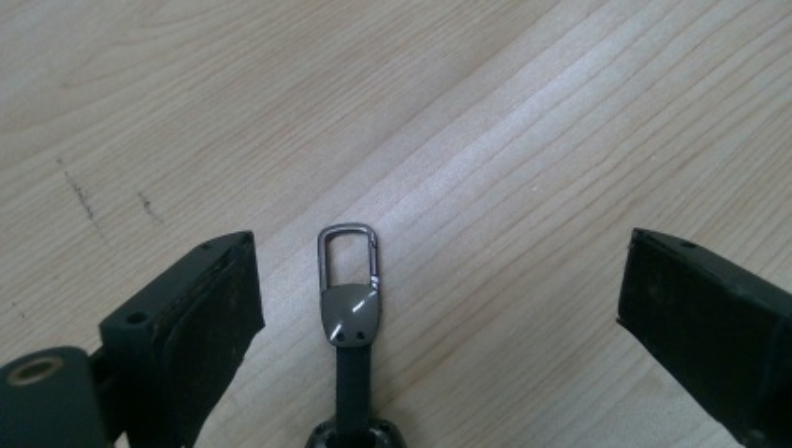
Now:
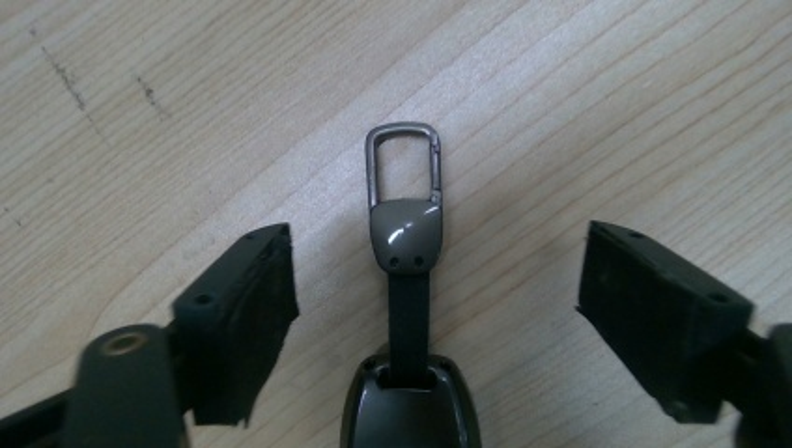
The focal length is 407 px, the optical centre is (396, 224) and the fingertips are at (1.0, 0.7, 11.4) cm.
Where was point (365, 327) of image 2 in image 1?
[319, 397]
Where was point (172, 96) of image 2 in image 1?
[165, 206]
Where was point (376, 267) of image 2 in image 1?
[327, 343]
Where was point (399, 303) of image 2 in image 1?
[344, 372]
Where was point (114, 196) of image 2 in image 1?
[110, 289]
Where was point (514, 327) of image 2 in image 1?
[448, 392]
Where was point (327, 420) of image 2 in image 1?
out of view
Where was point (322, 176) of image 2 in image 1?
[284, 267]
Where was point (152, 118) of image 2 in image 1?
[147, 224]
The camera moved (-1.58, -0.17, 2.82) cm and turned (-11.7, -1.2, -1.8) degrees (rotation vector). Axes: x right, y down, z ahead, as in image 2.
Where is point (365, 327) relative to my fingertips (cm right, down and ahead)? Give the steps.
Match in image 1: (319, 397)
Lens distortion: small
With the camera's turn undone = (319, 397) rotated by (11.7, 1.2, 1.8) degrees = (328, 303)
Parallax in x = 328 - 365 = -37 px
Pixels from centre = 328 - 396 = -68 px
Depth = (focal length × move right - pixels from centre × move ahead) / parallax = (407 × (-1.58) - (-68) × 2.82) / (-37) = (-643.06 - (-191.76)) / (-37) = -451.3 / (-37) = 12.2 cm
Right of the camera = (x - centre x) × depth / focal length = (365 - 396) × 12.2 / 407 = -0.9 cm
Down from the camera = (y - centre y) × depth / focal length = (327 - 224) × 12.2 / 407 = 3.1 cm
From the fingertips = (right, down, depth) - fingertips = (-0.9, 3.1, 12.2) - (1.0, 0.7, 11.4) = (-1.9, 2.4, 0.8) cm
Would the fingertips close on that exact spot? no
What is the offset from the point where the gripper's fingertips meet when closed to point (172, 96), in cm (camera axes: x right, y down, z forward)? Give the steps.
Match in image 1: (165, 206)
Lens distortion: small
With the camera's turn undone = (165, 206) rotated by (11.7, 1.2, 1.8) degrees = (171, 114)
Parallax in y = 114 - 96 = 18 px
Pixels from centre = 114 - 224 = -110 px
Depth = (focal length × move down - pixels from centre × move ahead) / parallax = (407 × (-0.17) - (-110) × 2.82) / 18 = (-69.19 - (-310.2)) / 18 = 241.01 / 18 = 13.4 cm
Right of the camera = (x - centre x) × depth / focal length = (172 - 396) × 13.4 / 407 = -7.4 cm
Down from the camera = (y - centre y) × depth / focal length = (96 - 224) × 13.4 / 407 = -4.2 cm
From the fingertips = (right, down, depth) - fingertips = (-7.4, -4.2, 13.4) - (1.0, 0.7, 11.4) = (-8.4, -4.9, 2.0) cm
Would the fingertips close on that exact spot? no
